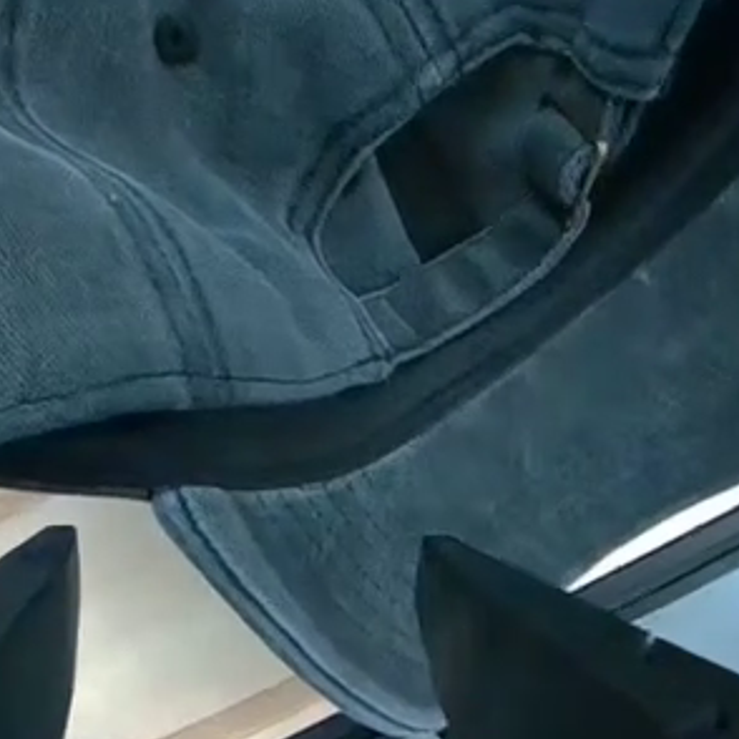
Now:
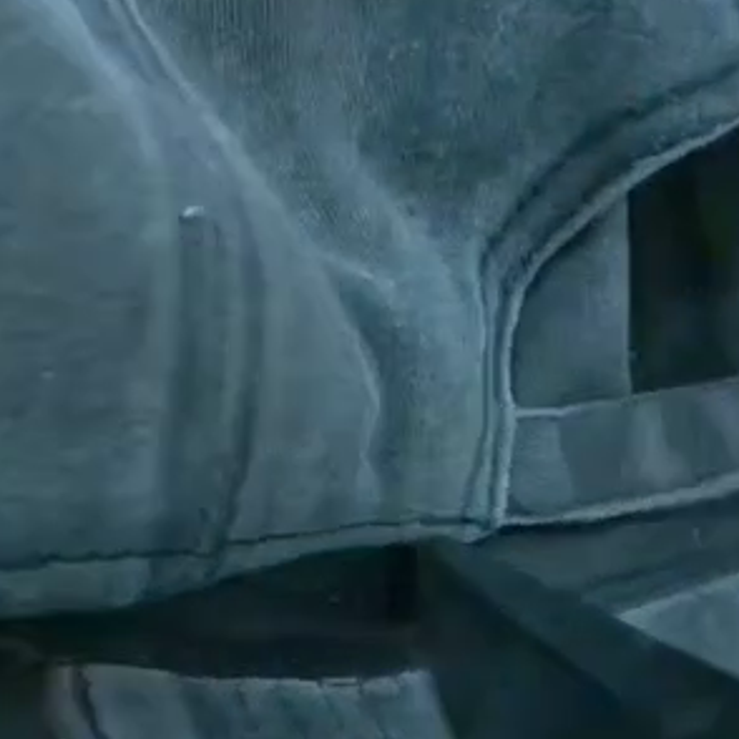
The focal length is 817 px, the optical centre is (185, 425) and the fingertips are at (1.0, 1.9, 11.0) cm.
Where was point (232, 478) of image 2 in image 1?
[212, 333]
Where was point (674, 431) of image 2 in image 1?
[457, 279]
